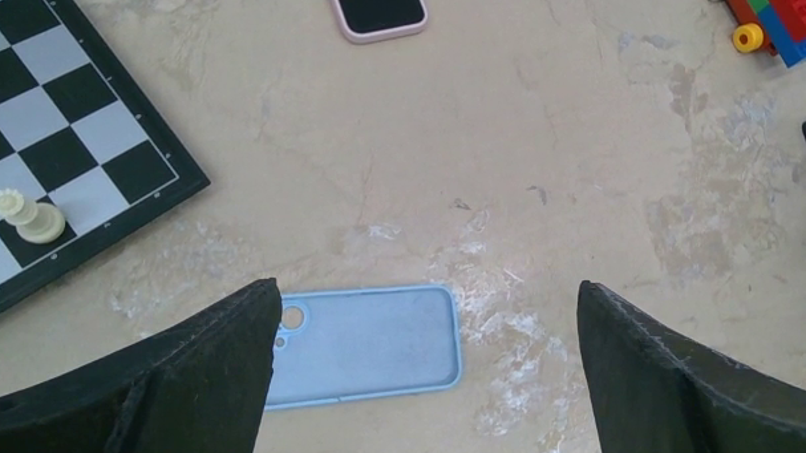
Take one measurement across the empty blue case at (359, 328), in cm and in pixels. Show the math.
True size ≈ 7.6 cm
Edges: (357, 290), (364, 399)
Apparent size = √((364 − 357)² + (399 − 290)²) = 109 px
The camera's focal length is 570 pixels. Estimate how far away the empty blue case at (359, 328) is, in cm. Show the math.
Depth = focal length × true size / apparent size = 570 × 7.6 / 109 = 39.7 cm
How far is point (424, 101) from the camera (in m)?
0.482
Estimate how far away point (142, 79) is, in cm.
42.9
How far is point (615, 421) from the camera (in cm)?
11.5
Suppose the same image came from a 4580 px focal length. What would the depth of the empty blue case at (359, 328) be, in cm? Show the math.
Depth = focal length × true size / apparent size = 4580 × 7.6 / 109 = 319.3 cm
